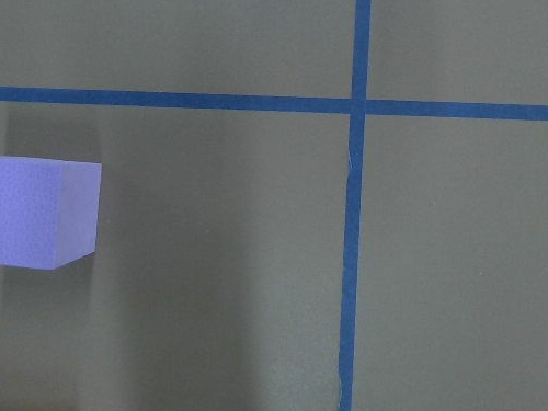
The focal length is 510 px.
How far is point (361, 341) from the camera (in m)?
0.342
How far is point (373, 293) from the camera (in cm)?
34.1
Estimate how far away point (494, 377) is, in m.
0.338
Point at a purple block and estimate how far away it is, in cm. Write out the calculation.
Position in the image: (24, 210)
Edges: (22, 266), (30, 158)
Size in pixels = √((30 − 22)² + (266 − 158)²) = 108 px
Real size ≈ 6.2 cm
Depth = focal length × real size ÷ size in pixels = 510 × 6.2 ÷ 108 = 29.3 cm
